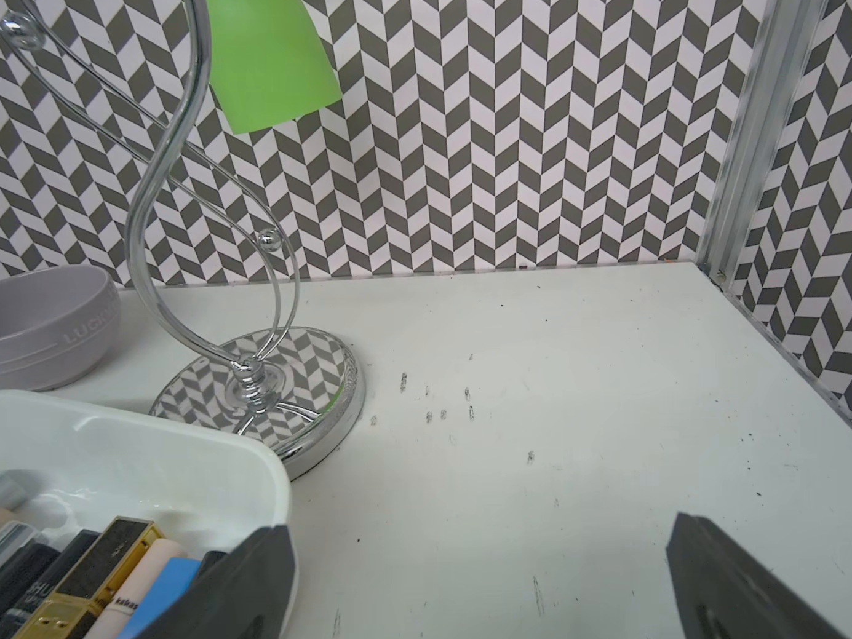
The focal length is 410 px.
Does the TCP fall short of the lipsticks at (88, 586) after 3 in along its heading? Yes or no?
No.
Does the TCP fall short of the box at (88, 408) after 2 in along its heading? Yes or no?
Yes.
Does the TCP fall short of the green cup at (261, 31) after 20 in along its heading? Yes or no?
No.
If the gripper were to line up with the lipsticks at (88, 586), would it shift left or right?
left
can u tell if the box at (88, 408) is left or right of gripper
left
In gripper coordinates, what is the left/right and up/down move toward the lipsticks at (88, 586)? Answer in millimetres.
178 to the left and 112 down
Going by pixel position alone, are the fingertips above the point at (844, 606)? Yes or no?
Yes.
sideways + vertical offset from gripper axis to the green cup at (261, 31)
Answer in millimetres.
132 to the left and 115 up
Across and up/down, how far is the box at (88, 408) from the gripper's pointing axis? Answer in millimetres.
208 to the left and 64 down
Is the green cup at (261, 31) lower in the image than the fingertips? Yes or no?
No.
